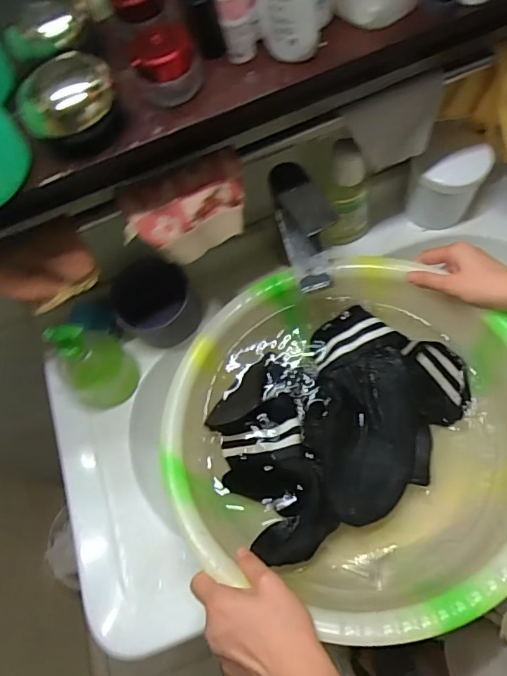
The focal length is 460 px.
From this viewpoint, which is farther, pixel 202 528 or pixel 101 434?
pixel 101 434

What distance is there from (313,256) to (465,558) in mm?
344

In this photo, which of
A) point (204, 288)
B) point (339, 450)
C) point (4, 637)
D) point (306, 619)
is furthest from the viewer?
point (4, 637)

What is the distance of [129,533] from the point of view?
56.3 centimetres

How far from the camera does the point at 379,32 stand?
1.301ft

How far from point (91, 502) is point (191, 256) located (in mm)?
344

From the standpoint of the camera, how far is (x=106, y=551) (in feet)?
1.82

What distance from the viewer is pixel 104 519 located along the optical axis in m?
0.58

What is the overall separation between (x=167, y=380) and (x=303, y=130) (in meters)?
0.38

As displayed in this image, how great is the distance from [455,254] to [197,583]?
0.41 meters

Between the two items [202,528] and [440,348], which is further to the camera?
[440,348]

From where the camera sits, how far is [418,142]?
52.5 cm

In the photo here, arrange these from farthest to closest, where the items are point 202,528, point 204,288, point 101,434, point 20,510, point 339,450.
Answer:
point 20,510
point 204,288
point 101,434
point 339,450
point 202,528

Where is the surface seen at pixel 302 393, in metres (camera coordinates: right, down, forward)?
(0.057, 0.064, 0.533)

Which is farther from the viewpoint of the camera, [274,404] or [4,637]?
[4,637]

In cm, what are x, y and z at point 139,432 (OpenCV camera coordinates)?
(-15.8, 13.1, 63.8)

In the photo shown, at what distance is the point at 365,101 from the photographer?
1.522 ft

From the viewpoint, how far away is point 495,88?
485mm

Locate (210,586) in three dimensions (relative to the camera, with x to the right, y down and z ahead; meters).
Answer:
(-0.036, 0.208, 0.385)

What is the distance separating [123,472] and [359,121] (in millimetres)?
504

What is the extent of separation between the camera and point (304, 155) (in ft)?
1.73

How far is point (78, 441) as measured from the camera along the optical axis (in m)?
0.62

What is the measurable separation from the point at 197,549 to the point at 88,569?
0.671 feet
